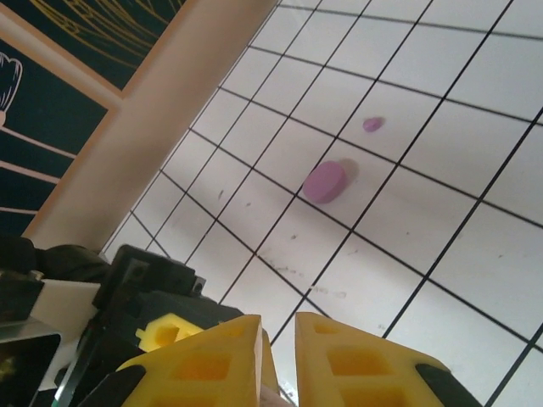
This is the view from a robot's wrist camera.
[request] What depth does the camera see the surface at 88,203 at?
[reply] about 66.9 centimetres
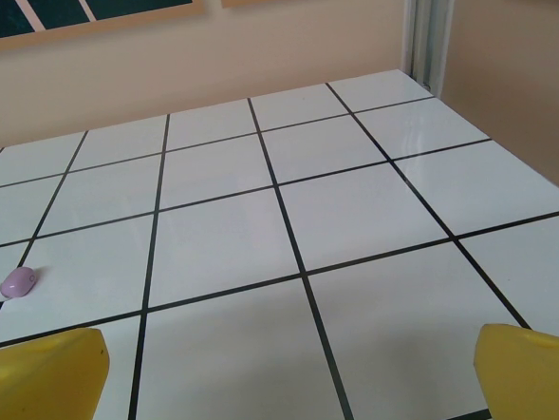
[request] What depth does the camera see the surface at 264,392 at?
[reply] about 17.9 centimetres
